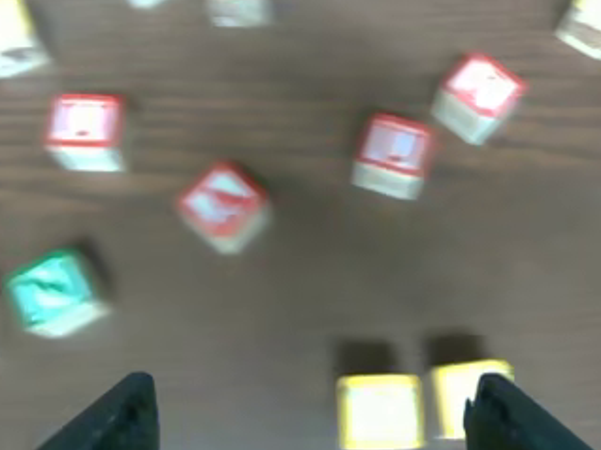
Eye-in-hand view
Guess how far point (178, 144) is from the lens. 340 mm
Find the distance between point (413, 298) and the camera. 312 mm
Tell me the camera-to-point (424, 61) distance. 358 mm
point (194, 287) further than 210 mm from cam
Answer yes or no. yes
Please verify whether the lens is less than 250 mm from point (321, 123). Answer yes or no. no
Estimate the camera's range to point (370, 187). 327 mm
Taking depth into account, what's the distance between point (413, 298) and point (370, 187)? 63 mm
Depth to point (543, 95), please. 350 mm
